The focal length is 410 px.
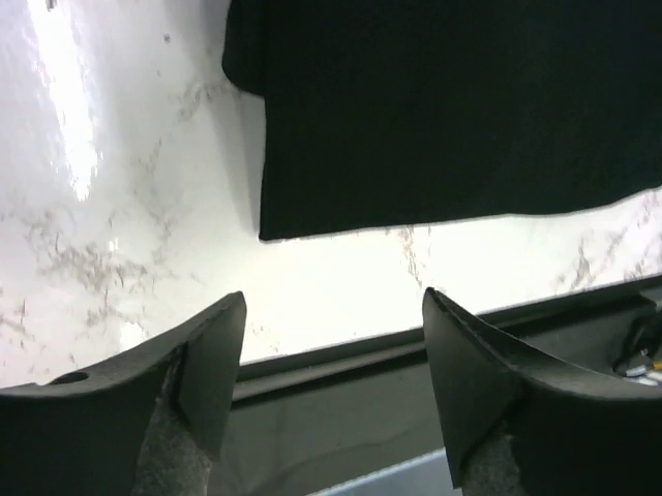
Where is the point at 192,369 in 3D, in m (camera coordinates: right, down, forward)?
(-0.034, 0.028, 0.095)

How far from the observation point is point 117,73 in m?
0.148

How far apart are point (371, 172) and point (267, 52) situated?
0.074m

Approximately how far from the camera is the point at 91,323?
192 millimetres

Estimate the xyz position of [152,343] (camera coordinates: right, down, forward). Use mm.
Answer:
(-43, 22, 95)

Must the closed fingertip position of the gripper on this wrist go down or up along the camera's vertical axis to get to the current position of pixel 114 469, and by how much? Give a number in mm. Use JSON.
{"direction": "down", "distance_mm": 17}

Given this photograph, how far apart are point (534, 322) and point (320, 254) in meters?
0.215

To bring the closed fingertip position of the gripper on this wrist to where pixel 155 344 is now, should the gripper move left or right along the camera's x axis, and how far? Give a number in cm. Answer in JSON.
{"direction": "left", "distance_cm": 4.1}

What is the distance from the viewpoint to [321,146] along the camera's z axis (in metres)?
0.184

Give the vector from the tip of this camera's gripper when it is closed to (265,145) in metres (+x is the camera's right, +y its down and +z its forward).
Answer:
(-0.030, -0.064, 0.028)

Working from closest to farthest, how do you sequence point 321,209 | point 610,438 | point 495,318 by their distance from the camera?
1. point 610,438
2. point 321,209
3. point 495,318

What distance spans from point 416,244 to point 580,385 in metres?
0.181

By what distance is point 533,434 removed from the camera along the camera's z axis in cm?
6.6

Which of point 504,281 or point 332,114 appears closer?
point 332,114

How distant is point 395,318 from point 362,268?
5.3cm

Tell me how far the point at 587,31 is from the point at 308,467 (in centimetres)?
32.9

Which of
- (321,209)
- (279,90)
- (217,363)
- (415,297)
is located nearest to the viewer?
(217,363)

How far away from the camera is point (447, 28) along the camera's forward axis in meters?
0.177

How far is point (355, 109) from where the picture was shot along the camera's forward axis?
0.181 metres

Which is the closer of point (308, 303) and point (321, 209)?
point (321, 209)

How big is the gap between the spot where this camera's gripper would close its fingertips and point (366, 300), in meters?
0.103

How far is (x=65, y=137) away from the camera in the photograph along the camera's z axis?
5.98 inches

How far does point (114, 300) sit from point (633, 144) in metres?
0.313

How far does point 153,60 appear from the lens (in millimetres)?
150

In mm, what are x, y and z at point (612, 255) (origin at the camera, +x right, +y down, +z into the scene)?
(227, 5, 328)

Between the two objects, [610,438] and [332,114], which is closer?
[610,438]

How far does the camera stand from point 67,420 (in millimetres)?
52
